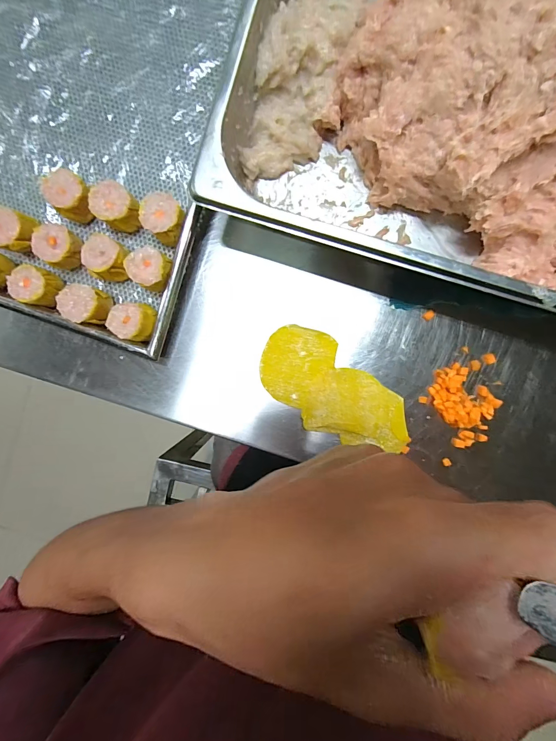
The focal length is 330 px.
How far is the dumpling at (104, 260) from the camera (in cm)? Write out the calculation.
Endpoints: (105, 234), (105, 281)
True size ≈ 4.4 cm
Size in pixels = 281 - 234 = 47 px
Distance = focal length * true size / size in pixels = 330 * 4.4 / 47 = 30.9 cm
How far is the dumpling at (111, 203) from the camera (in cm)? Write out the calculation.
Endpoints: (88, 190), (140, 226)
True size ≈ 5.8 cm
Size in pixels = sqrt((140 - 88)^2 + (226 - 190)^2) = 63 px
Distance = focal length * true size / size in pixels = 330 * 5.8 / 63 = 30.4 cm
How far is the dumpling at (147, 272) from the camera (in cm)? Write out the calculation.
Endpoints: (125, 257), (168, 278)
True size ≈ 4.4 cm
Size in pixels = sqrt((168 - 125)^2 + (278 - 257)^2) = 48 px
Distance = focal length * true size / size in pixels = 330 * 4.4 / 48 = 30.3 cm
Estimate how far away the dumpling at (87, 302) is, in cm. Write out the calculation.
Endpoints: (55, 304), (113, 304)
True size ≈ 5.4 cm
Size in pixels = 113 - 55 = 58 px
Distance = focal length * true size / size in pixels = 330 * 5.4 / 58 = 30.7 cm
